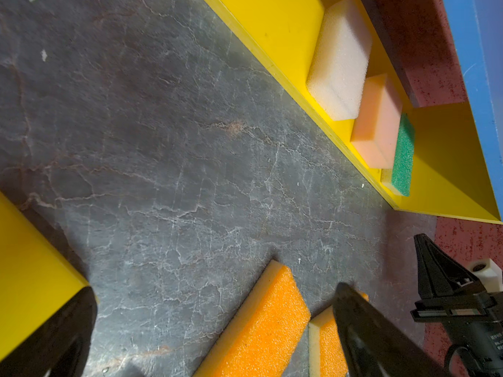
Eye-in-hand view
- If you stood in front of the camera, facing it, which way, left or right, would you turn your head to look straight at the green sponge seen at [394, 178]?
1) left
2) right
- 1
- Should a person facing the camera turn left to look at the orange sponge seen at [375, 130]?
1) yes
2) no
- 1
